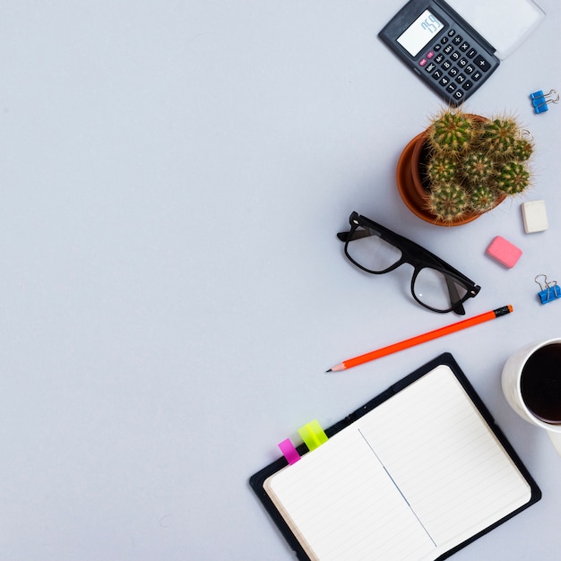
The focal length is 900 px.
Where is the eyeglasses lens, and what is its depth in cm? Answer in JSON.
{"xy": [372, 251], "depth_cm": 86.6}
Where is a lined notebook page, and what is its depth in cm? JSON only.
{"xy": [347, 504], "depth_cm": 83.9}
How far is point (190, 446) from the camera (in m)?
0.85
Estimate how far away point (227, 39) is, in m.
0.86
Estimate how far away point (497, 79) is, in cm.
86.6
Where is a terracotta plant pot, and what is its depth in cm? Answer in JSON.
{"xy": [417, 186], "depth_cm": 81.1}
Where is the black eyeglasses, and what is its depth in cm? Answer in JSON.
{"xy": [400, 252], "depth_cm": 86.2}
